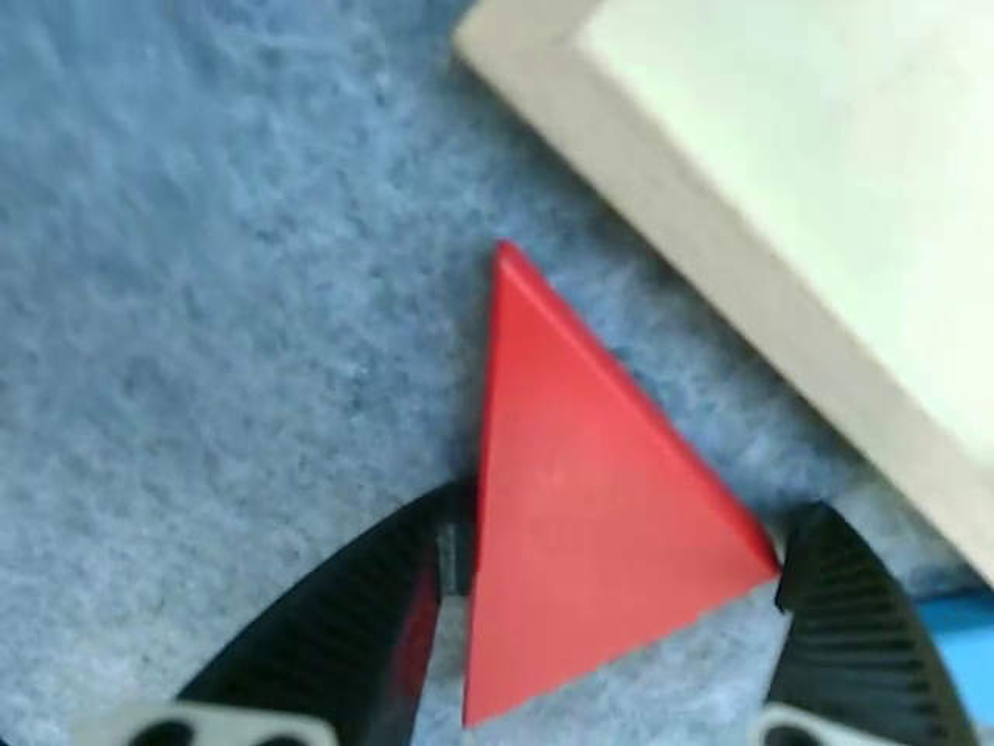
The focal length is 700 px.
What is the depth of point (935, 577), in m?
0.117
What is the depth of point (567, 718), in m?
0.141
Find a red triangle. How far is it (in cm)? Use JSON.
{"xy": [612, 536], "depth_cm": 10.5}
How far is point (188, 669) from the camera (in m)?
0.141
